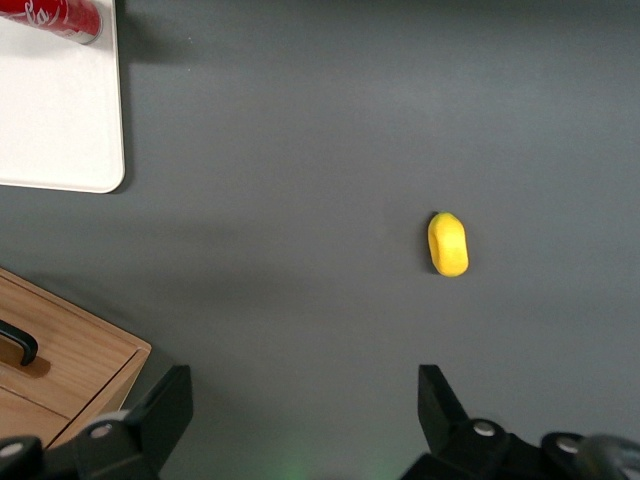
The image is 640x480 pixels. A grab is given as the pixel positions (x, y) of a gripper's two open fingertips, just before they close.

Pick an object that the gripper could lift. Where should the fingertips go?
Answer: [[422, 247], [467, 240]]

